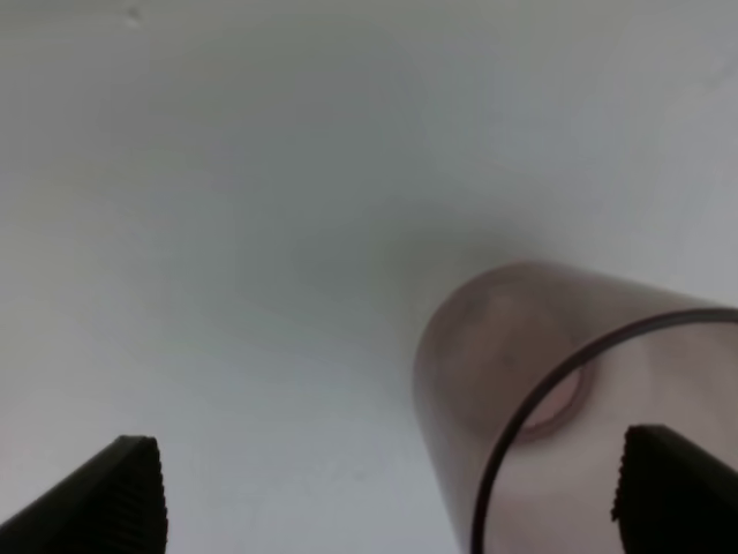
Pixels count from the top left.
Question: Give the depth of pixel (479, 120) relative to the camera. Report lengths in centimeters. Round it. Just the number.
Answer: 15

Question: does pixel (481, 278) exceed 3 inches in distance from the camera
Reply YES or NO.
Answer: YES.

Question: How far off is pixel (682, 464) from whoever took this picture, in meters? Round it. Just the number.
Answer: 0.09

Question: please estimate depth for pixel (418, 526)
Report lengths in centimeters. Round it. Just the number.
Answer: 16

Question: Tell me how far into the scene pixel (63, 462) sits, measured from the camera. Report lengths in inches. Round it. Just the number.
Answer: 6

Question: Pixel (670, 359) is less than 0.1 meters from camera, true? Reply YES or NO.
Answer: NO.

